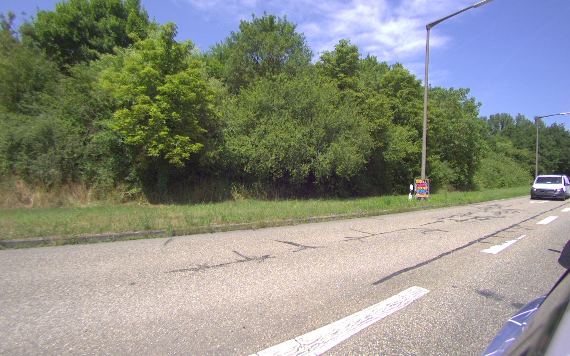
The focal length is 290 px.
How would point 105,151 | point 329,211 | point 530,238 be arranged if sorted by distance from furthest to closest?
point 105,151 → point 329,211 → point 530,238

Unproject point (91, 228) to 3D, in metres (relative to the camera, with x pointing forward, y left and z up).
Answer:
(6.51, 4.19, -1.15)

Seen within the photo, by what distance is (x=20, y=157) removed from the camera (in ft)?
37.8

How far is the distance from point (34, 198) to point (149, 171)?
13.9 ft

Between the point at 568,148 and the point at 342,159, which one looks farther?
the point at 568,148

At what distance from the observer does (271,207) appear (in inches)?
418

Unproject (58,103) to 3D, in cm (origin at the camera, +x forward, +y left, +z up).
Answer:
(1351, 1019, 312)

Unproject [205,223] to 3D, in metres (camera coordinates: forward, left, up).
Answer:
(7.49, 1.92, -1.20)

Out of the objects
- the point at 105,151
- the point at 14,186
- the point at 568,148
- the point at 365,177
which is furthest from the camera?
the point at 568,148

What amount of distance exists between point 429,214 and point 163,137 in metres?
10.6

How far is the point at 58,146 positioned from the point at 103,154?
174 centimetres

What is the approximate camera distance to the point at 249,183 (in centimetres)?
1560

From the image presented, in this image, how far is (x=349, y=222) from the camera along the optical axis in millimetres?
8971

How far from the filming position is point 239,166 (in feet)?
50.3

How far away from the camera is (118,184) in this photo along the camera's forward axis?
503 inches

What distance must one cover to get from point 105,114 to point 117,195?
3.82m

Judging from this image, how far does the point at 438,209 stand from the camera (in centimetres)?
1301

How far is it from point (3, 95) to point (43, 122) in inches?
153

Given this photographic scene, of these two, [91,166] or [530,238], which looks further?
[91,166]

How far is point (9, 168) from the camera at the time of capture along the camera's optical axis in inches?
460

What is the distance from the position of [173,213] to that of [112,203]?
5101 millimetres

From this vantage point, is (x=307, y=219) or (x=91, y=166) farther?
(x=91, y=166)

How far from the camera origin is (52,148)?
11772mm
